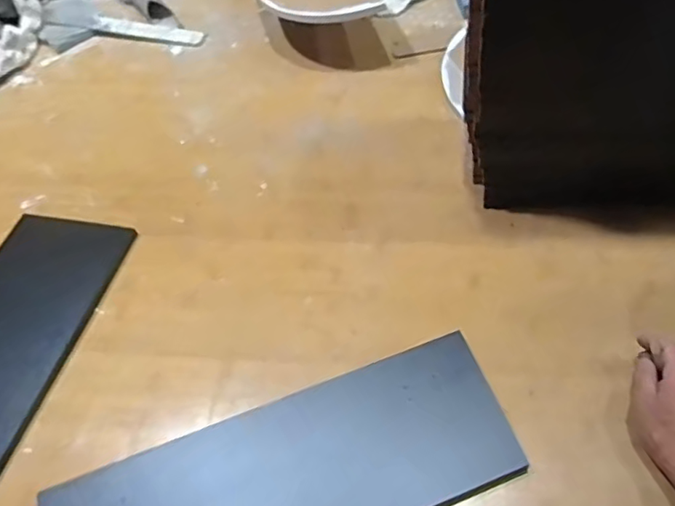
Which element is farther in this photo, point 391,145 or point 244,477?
point 391,145

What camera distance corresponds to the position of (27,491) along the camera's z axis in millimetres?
590

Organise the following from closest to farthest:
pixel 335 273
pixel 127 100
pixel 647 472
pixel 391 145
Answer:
1. pixel 647 472
2. pixel 335 273
3. pixel 391 145
4. pixel 127 100

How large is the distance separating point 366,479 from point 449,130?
1.549 ft

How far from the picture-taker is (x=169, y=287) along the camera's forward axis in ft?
2.330

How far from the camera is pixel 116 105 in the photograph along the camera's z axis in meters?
0.928

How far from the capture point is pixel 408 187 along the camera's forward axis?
0.726m

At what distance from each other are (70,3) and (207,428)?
2.671ft

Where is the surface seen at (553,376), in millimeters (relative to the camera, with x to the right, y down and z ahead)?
(227, 130, 566)

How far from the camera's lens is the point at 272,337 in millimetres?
648

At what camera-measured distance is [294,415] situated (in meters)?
0.587

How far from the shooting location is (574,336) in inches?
23.03

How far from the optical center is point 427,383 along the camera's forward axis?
0.565 m

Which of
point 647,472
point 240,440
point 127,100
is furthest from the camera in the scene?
point 127,100

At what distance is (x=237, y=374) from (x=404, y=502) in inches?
8.87

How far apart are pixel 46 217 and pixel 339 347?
44.0 centimetres

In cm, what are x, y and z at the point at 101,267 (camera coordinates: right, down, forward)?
(-28.5, 1.9, 74.5)

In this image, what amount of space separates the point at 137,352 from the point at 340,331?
0.752ft

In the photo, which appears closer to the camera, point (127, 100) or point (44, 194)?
point (44, 194)

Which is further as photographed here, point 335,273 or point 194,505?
point 335,273

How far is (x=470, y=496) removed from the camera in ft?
1.682

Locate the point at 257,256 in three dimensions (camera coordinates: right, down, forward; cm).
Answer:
(-9.4, 0.6, 71.3)

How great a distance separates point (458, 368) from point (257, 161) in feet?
1.349
